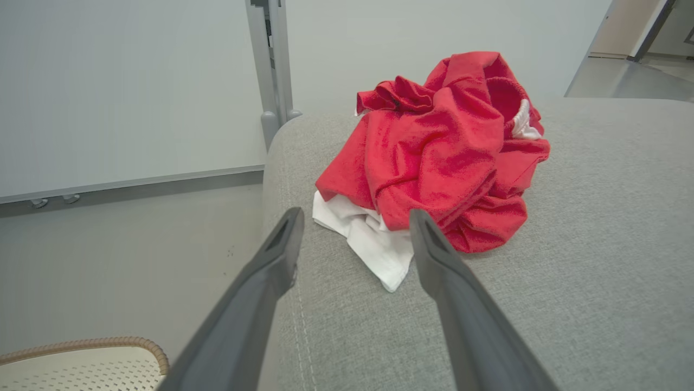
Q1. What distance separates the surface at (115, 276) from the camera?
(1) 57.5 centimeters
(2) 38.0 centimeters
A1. (1) 57.5 centimeters

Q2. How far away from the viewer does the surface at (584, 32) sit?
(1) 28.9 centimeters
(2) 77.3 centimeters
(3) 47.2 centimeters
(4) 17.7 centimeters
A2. (2) 77.3 centimeters

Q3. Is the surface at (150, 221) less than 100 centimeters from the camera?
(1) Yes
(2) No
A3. (1) Yes

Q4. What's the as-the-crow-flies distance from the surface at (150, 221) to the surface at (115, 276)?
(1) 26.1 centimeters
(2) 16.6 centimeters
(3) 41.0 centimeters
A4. (2) 16.6 centimeters

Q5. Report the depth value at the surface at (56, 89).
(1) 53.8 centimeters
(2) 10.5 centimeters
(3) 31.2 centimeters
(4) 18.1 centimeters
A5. (1) 53.8 centimeters

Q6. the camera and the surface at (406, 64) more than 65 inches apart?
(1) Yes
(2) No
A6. (2) No

